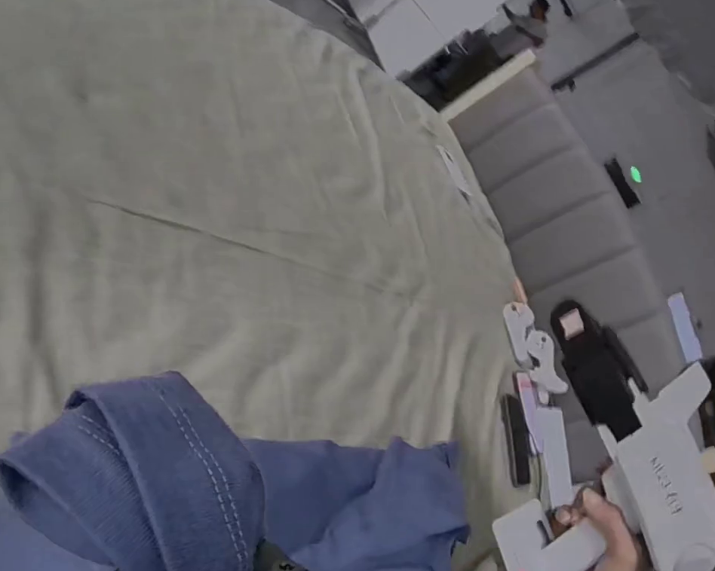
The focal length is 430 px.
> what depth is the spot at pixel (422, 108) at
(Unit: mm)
1251 millimetres.
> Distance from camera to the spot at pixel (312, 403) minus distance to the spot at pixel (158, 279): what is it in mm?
71 millimetres.
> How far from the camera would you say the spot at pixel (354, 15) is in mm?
3512 millimetres.
